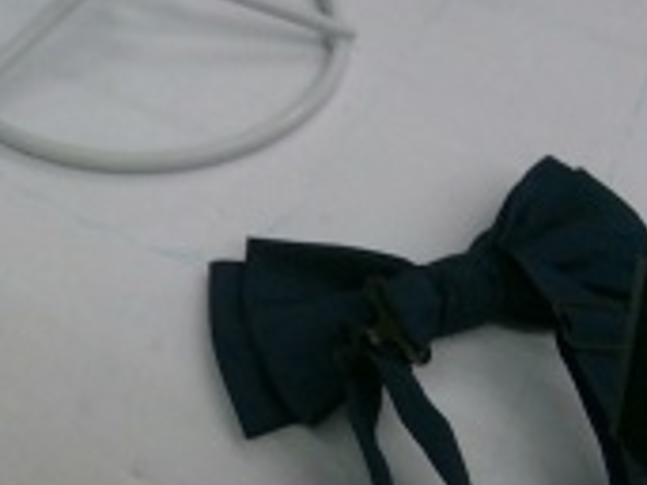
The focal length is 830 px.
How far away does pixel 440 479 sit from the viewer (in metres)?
0.183

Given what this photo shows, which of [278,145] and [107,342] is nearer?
[107,342]

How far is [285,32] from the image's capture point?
27.7 cm

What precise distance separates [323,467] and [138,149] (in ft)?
0.348

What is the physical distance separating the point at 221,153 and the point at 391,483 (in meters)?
0.102

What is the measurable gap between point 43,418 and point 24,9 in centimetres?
15.4

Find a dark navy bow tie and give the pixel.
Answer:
[425,312]

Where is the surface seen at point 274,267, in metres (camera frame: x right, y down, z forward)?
(-0.013, 0.006, 0.201)

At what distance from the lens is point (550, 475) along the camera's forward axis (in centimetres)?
18.8

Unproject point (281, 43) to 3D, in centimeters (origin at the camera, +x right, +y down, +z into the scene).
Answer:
(-1.5, -6.5, 27.3)

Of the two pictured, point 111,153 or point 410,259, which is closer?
point 410,259

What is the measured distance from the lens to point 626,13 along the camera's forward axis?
12.04 inches

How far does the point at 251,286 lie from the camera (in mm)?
198

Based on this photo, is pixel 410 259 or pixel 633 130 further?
pixel 633 130

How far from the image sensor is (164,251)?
0.211 m

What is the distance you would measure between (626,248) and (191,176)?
114mm

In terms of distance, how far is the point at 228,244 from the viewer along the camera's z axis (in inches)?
8.50

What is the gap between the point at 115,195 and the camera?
0.221 meters
